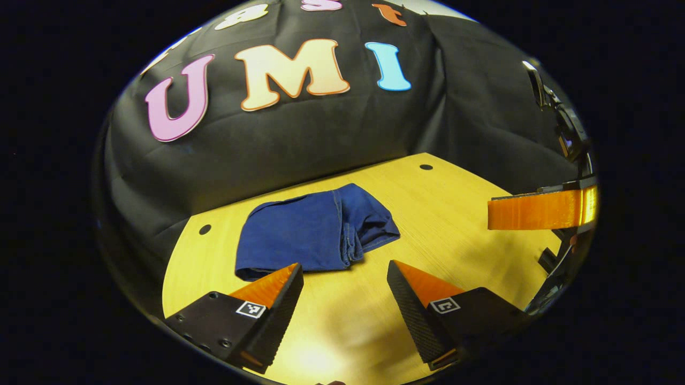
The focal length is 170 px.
Euclidean the wooden table at <455, 213>–pixel <322, 268> (mm)	328
distance from camera to pixel <340, 102> (mm)	465
depth reading for the wooden table at <455, 213> (mm)	347
pixel <467, 236> camera range (mm)	283
depth to pixel <345, 121> (mm)	504
point-to-point distance pixel <486, 178>–pixel <456, 257> (mm)	540
est. distance pixel <345, 121> to pixel <416, 170> (mm)	306
